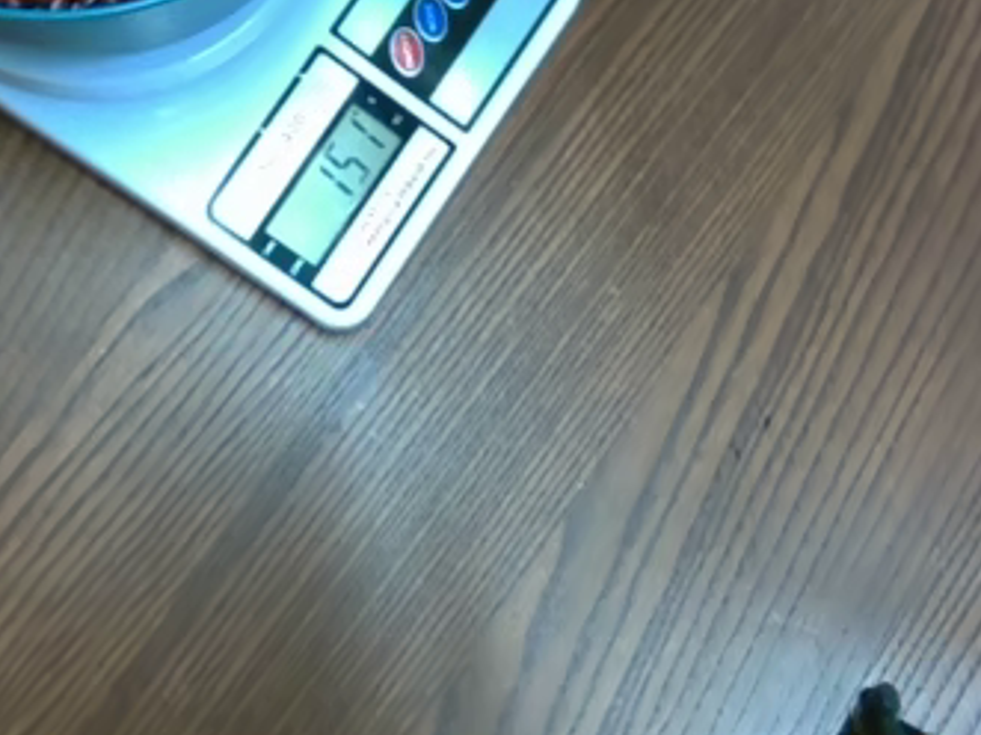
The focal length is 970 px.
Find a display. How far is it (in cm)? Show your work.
Location: (339, 176)
Edge pixels: (291, 250), (378, 120)
Span in pixels = √((378 − 291)² + (250 − 120)²) = 156 px
Real span ≈ 5.2 cm
Depth = focal length × real span / span in pixels = 970 × 5.2 / 156 = 32.3 cm
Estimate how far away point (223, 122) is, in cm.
30.6
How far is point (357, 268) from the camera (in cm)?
31.3
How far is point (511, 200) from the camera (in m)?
0.34
